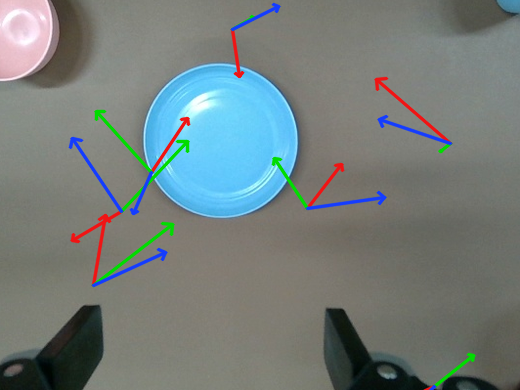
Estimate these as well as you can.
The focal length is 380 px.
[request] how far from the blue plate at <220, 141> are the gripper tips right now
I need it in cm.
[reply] 35.7 cm.
